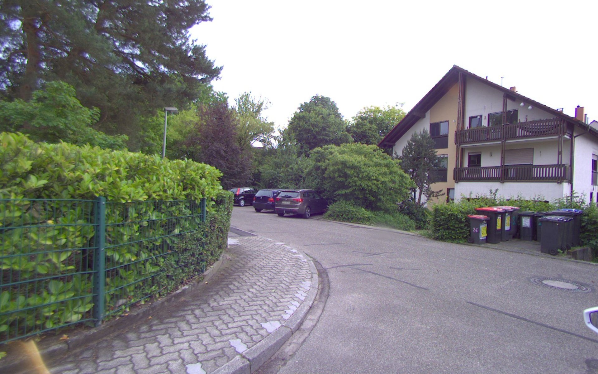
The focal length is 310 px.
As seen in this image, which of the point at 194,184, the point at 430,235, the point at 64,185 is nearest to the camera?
the point at 64,185

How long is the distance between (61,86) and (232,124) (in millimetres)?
22085

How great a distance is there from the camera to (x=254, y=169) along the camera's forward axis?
3196 cm

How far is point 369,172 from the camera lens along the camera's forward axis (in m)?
16.1

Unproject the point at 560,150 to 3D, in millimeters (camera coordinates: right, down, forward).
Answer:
(16822, -2402, 19883)

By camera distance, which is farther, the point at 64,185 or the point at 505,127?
the point at 505,127

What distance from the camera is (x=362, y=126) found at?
136 ft

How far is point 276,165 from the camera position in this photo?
25.1m

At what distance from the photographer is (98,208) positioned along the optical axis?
2.87 m

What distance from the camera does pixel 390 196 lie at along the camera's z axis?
57.2 ft

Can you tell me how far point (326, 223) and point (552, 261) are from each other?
302 inches

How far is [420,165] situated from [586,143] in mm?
13526

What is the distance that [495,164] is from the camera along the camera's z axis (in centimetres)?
2153

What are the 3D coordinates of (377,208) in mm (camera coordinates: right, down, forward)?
(4297, 1057, 17161)

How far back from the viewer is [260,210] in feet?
60.2

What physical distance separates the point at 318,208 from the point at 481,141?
13.8m

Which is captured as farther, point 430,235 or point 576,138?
point 576,138

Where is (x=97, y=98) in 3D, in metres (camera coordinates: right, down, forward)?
(-6.98, -3.00, 10.49)

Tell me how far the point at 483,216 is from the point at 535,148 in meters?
16.0

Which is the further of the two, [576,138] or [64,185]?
[576,138]

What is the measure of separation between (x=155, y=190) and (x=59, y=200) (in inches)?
36.4

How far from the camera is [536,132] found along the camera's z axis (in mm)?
19767

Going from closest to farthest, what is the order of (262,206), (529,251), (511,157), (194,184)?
(194,184)
(529,251)
(262,206)
(511,157)
